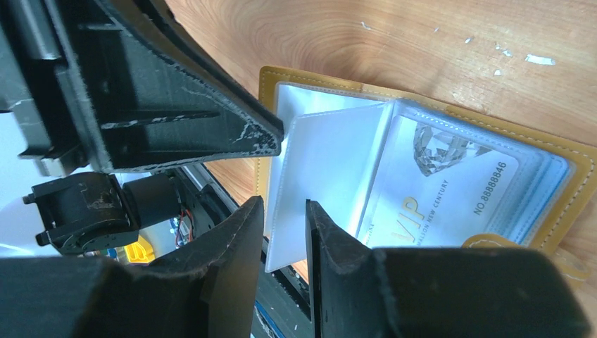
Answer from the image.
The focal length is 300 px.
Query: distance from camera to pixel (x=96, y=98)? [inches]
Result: Maybe 4.9 inches.
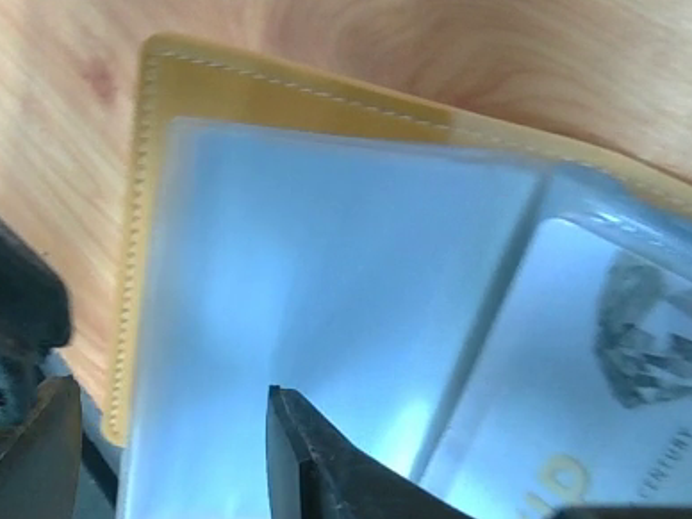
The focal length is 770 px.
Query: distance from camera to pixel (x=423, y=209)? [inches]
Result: Maybe 5.3 inches.
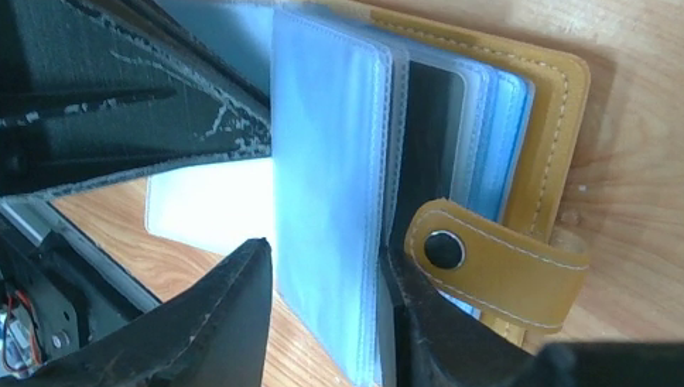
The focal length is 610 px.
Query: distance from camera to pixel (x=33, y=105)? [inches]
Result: Maybe 6.1 inches.
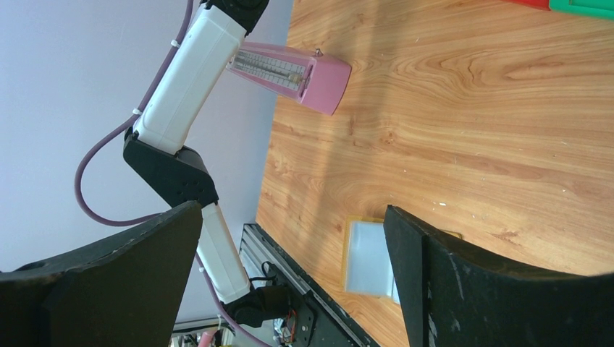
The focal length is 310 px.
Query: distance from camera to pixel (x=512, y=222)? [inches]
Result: Maybe 11.4 inches.
